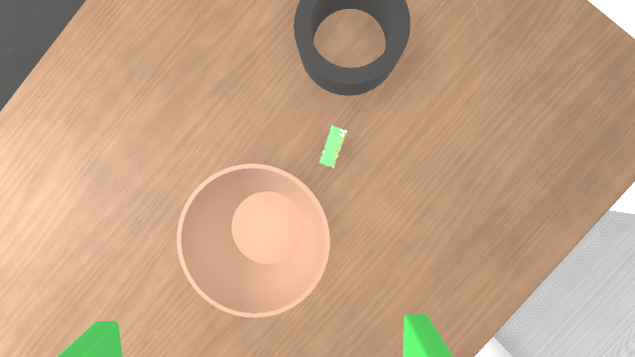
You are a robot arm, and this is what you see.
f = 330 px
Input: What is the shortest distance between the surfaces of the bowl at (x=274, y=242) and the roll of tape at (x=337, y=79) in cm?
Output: 9.2
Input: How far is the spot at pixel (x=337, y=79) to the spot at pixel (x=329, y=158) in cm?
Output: 7.2
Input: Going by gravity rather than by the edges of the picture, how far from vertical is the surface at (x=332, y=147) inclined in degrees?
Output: 90
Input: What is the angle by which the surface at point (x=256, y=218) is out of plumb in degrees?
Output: 90
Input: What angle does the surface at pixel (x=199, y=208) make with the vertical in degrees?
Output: 13
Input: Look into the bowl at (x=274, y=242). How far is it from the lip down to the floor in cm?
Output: 6.6
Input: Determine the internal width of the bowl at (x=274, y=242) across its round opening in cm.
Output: 12.7
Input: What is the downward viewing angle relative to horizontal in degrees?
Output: 87
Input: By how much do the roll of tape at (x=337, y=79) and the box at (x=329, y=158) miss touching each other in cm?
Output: 4.0
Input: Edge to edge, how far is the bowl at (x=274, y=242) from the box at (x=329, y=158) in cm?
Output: 2.3
